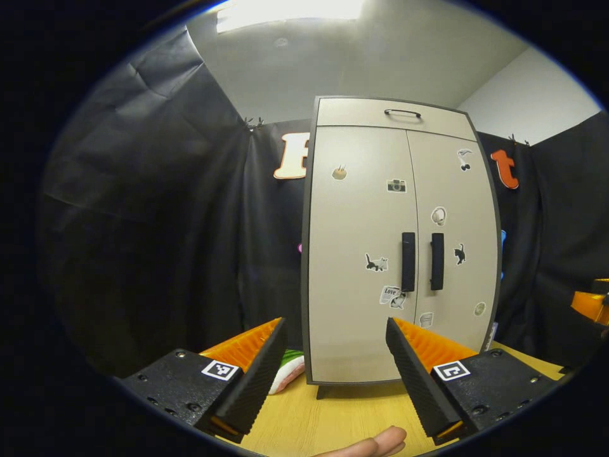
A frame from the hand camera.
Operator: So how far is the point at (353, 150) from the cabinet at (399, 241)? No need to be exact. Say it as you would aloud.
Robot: Twenty-seven centimetres.
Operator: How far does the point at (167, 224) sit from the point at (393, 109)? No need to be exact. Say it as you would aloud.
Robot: Seventy-seven centimetres.
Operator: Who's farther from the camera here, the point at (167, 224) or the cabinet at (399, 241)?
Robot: The point at (167, 224).
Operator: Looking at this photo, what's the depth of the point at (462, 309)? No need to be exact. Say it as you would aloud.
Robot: Thirty-four centimetres.
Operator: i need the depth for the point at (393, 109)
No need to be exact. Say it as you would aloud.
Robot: Forty-six centimetres.
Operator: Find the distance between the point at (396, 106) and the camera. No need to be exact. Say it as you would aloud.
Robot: Forty-six centimetres.
